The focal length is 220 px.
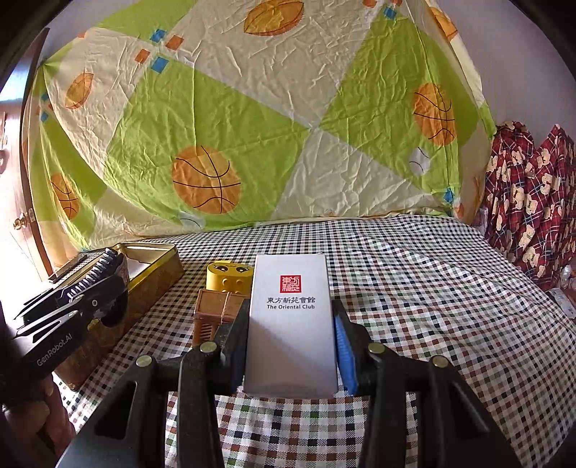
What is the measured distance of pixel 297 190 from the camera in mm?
451

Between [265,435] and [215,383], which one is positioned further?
[265,435]

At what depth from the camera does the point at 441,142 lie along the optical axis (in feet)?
1.27

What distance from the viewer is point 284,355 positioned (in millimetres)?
89

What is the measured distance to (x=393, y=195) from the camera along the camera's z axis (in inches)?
17.83

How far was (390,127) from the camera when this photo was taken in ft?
1.28

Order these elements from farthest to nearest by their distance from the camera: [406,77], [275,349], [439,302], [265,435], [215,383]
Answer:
[406,77] → [439,302] → [265,435] → [275,349] → [215,383]

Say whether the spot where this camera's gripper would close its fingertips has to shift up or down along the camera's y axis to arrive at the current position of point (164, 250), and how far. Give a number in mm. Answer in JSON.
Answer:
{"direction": "up", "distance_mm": 32}

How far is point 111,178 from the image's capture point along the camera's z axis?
404 millimetres

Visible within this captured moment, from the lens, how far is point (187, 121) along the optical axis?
1.206 feet

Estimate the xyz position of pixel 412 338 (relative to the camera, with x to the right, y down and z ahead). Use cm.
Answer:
(12.1, 9.0, 18.3)

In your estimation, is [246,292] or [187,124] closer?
[246,292]

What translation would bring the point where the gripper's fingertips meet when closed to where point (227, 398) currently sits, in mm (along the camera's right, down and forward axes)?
(-53, 88, 18)

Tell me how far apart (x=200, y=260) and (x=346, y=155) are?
35.6 centimetres

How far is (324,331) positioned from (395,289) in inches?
7.93

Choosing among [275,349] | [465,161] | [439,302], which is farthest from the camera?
[465,161]

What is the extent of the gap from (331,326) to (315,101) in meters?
0.43

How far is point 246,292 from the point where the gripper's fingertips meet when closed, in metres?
0.15

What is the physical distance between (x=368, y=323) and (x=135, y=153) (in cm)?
55.5

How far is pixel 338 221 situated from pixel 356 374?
0.43 m

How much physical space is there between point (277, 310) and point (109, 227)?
0.63 metres

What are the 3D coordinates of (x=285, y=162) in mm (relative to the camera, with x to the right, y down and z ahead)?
(-10, -171, 423)

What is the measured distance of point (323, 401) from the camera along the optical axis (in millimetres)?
142

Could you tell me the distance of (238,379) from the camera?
0.247 ft

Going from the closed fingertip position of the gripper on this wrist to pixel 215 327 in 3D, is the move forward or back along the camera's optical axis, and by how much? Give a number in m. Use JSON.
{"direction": "forward", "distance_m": 0.077}

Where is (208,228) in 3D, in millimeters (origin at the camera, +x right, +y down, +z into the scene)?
(-194, -46, 503)

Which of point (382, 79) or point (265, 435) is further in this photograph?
point (382, 79)
